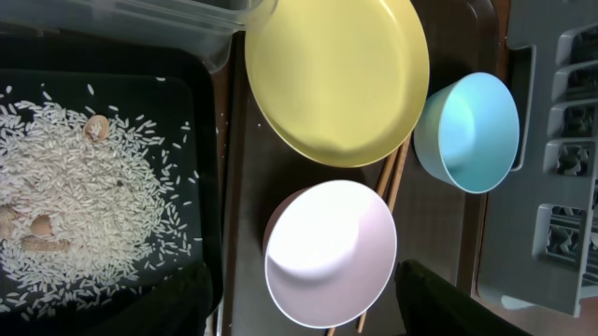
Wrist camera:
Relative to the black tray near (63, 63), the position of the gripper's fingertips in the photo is lower.
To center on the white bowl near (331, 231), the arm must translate right.
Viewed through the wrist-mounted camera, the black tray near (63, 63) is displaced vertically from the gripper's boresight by 48 mm up.
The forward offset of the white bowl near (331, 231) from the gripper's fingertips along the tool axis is 159 mm.
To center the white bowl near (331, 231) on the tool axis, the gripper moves 28 mm right and 106 mm down.
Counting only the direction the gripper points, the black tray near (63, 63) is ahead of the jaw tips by 132 mm.
